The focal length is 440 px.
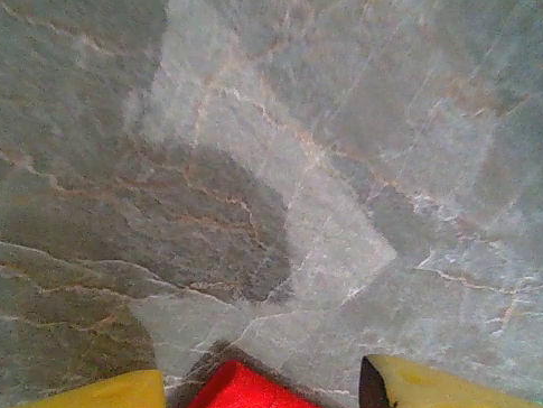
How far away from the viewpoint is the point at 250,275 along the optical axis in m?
0.10

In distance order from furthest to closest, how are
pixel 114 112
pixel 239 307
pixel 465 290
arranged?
pixel 465 290
pixel 239 307
pixel 114 112

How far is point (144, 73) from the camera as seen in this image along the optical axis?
0.07 metres

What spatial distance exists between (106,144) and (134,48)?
0.055 feet

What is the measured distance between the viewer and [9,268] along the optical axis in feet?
0.25

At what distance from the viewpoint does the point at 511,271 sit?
13.3 cm

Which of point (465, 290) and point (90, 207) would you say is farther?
point (465, 290)

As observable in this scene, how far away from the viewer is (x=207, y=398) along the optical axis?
0.329 feet

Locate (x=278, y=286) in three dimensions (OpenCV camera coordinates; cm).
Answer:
(0.1, 1.9, 10.1)

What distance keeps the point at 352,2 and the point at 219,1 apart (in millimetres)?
26

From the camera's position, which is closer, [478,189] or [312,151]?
[312,151]

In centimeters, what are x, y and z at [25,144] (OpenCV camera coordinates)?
(-4.1, -1.0, 7.1)

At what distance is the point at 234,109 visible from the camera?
83 millimetres

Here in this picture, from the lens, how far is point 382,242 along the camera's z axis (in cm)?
10.9

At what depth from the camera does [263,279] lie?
9.9 cm

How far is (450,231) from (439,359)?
0.04m

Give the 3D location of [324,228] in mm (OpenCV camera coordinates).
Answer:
(12, 5, 100)

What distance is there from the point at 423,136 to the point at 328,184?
0.03m

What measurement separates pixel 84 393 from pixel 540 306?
0.462 feet

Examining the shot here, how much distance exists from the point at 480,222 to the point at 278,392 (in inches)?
2.76

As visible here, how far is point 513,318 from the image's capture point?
0.468 ft

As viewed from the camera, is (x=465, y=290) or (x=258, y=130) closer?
(x=258, y=130)

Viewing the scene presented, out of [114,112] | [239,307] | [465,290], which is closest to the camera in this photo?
[114,112]
